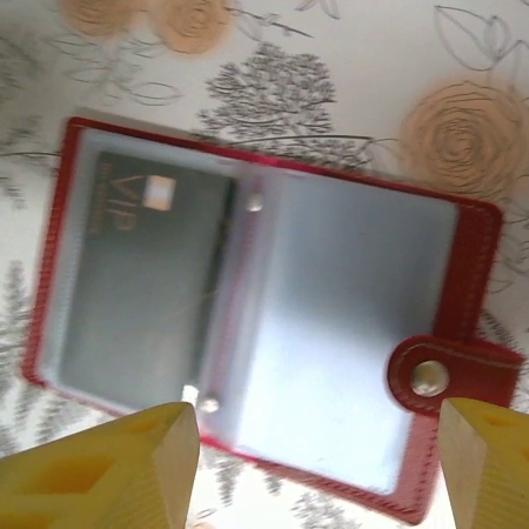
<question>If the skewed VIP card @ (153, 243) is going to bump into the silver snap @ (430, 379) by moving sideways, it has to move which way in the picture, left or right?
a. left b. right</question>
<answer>b. right</answer>
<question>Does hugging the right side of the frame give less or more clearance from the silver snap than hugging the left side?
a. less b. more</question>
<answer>a. less</answer>
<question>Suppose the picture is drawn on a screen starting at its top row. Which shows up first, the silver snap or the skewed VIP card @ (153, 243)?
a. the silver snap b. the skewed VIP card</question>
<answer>b. the skewed VIP card</answer>
